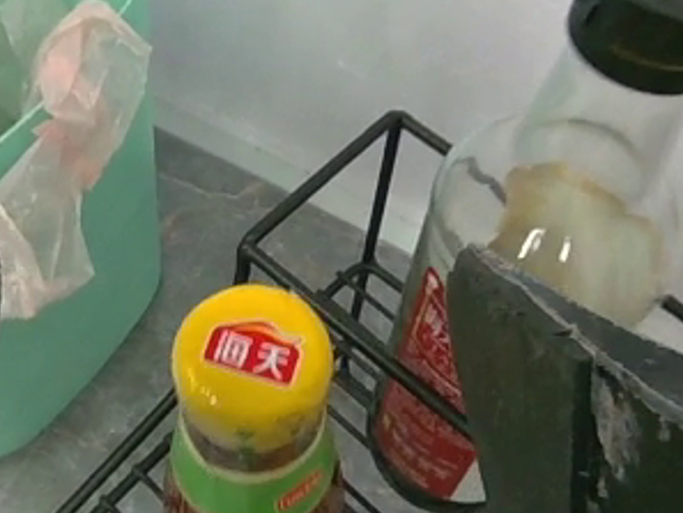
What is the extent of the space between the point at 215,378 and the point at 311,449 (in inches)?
1.49

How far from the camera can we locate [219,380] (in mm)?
184

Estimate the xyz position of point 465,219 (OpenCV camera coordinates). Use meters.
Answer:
(0.031, -0.010, 0.234)

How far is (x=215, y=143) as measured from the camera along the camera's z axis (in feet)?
2.081

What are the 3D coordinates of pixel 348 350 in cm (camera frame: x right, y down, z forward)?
(0.3, 5.2, 51.6)

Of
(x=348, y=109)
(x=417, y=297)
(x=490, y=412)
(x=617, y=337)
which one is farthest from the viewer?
(x=348, y=109)

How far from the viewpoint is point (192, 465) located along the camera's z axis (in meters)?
0.216

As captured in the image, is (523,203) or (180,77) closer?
(523,203)

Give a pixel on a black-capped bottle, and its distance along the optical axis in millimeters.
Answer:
[536, 226], 220 millimeters

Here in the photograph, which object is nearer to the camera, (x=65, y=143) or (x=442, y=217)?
(x=442, y=217)

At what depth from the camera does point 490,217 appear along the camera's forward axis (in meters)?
0.228

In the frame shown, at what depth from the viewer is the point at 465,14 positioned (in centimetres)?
46.6

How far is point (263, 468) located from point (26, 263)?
132 millimetres

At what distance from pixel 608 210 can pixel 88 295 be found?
0.966 ft

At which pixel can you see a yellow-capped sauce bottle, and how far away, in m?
(258, 479), 0.208 m

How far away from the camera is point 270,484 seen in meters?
0.211

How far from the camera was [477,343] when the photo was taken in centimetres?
13.9

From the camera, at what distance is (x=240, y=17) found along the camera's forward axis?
0.549m

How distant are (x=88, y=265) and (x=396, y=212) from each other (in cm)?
32.8
